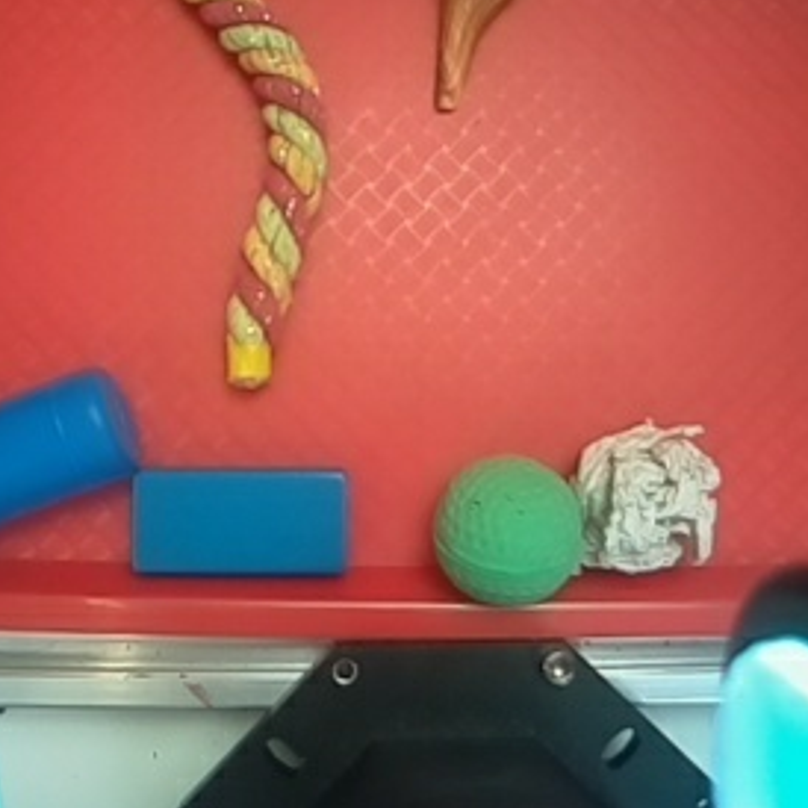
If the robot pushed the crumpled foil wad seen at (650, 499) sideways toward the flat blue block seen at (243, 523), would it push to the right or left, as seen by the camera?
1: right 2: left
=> 2
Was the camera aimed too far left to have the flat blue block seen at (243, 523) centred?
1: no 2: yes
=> 1
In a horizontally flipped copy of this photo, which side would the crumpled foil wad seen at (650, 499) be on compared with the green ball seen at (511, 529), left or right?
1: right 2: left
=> 2
